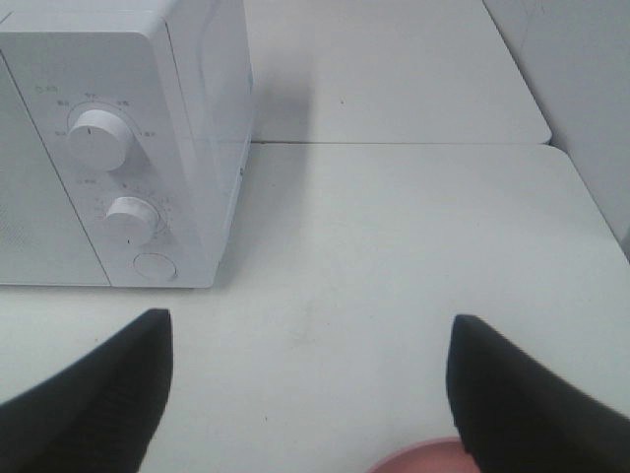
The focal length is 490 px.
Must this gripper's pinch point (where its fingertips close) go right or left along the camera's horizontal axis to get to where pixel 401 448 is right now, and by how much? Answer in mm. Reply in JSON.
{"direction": "right", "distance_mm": 60}

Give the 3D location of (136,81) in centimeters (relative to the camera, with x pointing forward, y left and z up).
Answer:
(29.9, 10.8, 8.2)

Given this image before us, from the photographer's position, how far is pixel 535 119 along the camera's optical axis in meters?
0.64

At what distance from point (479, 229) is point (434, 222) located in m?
0.04

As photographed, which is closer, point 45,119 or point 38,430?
point 38,430

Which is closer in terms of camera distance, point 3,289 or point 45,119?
point 45,119

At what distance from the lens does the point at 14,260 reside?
417 millimetres

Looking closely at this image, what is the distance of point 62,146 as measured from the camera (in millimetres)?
333

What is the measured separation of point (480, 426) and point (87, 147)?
0.955 feet

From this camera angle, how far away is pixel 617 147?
0.49m

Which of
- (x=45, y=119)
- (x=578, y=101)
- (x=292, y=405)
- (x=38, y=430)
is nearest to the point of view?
(x=38, y=430)

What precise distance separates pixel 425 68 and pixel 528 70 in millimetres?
141

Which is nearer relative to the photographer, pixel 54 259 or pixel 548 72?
pixel 54 259

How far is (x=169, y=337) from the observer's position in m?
0.12

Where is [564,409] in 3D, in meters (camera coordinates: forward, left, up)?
(0.080, -0.040, -0.031)

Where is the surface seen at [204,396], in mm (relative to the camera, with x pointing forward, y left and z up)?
(378, 85, -136)

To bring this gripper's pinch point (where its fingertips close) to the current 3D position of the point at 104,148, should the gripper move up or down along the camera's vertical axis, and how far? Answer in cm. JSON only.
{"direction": "up", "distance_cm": 7.6}

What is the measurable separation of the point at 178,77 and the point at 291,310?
8.50 inches

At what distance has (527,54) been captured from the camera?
698 millimetres

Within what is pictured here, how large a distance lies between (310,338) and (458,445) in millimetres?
136

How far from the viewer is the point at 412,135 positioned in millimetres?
620

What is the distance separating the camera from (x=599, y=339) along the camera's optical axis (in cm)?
40.9

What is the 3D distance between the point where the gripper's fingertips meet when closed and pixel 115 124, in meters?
0.25

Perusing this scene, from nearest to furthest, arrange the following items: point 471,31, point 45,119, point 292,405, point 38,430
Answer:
1. point 38,430
2. point 45,119
3. point 292,405
4. point 471,31

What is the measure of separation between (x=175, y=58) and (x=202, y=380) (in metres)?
0.24

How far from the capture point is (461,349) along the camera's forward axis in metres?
0.11

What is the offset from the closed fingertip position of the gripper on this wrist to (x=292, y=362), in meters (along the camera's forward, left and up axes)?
(0.277, 0.019, -0.085)
